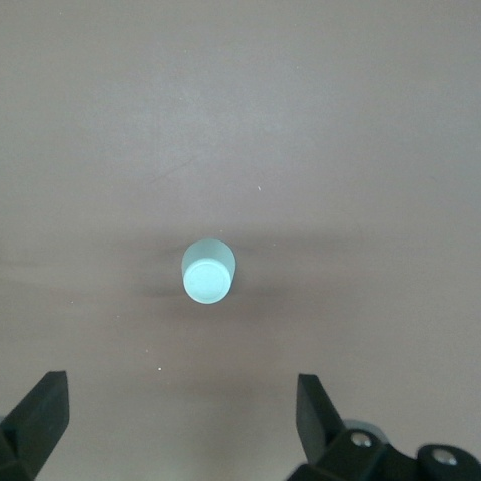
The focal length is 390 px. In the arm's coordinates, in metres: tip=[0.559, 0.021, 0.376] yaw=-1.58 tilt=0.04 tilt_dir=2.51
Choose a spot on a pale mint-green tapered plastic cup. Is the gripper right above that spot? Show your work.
Pale mint-green tapered plastic cup: pixel (207, 260)
Going straight down, the gripper lands at: (206, 254)
Offset right in the picture ≈ 0.003 m
Offset up in the picture ≈ -0.005 m
Picture right, in the arm's axes = (cos(yaw), sin(yaw)) = (cos(-1.58), sin(-1.58)) = (-0.009, -1.000)
Picture up, in the arm's axes = (-sin(yaw), cos(yaw)) = (1.000, -0.009)
Move = offset right × picture right + offset up × picture up = 0.003 × (-0.009, -1.000) + (-0.005) × (1.000, -0.009) = (-0.005, -0.003) m
Target = tip + move = (0.559, 0.021) + (-0.005, -0.003) = (0.554, 0.018) m
Distance to move = √((-0.005)² + (-0.003)²) = 0.006 m
Lined up (within 0.02 m)? 0.006 < 0.02, so yes
